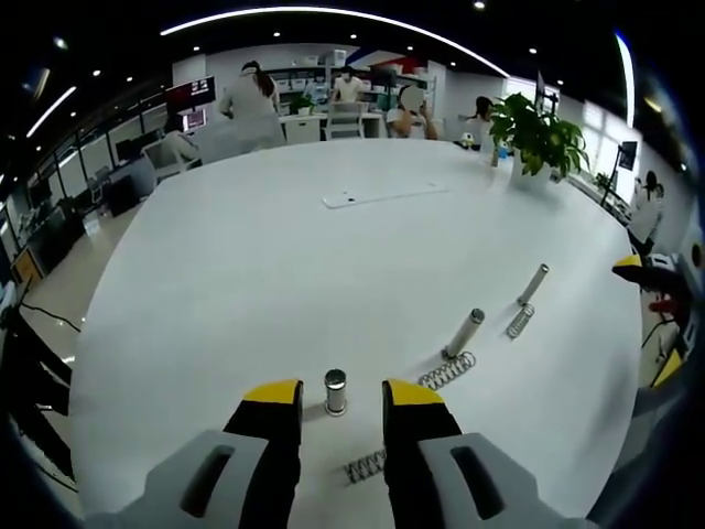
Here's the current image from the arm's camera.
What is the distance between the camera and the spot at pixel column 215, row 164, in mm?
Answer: 681
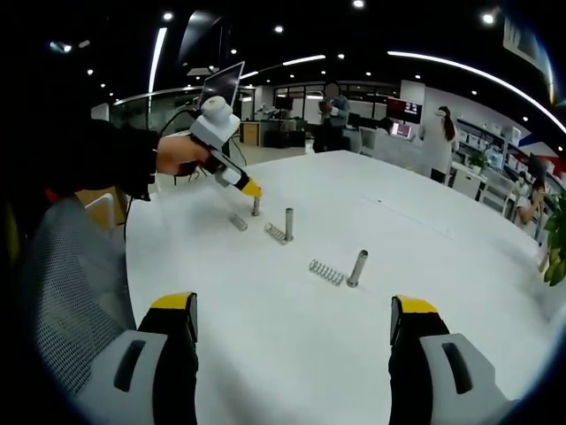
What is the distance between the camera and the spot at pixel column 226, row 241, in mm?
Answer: 312
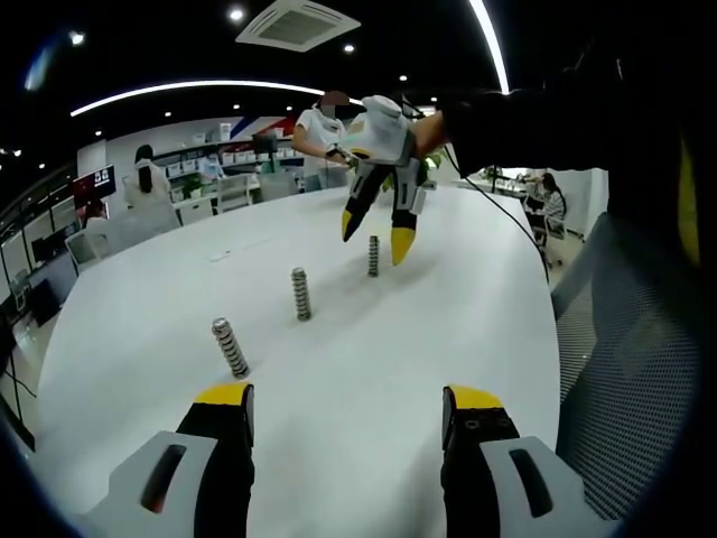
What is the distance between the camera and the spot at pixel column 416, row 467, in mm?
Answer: 110
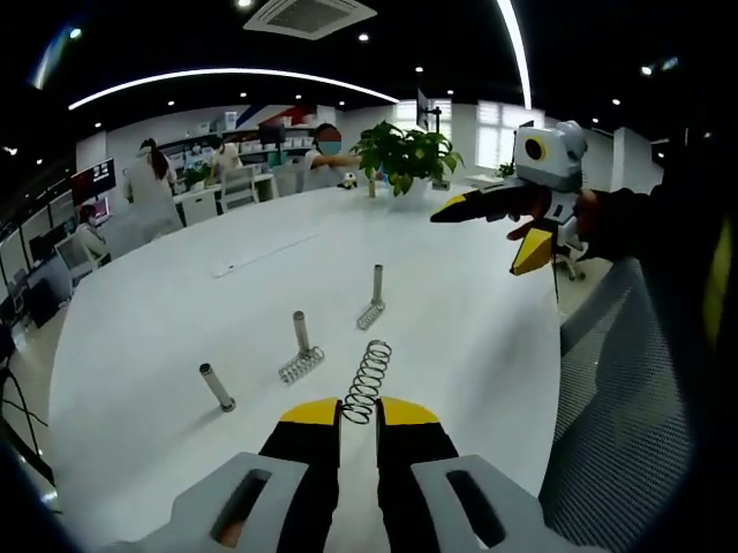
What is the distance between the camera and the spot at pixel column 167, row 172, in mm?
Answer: 1533
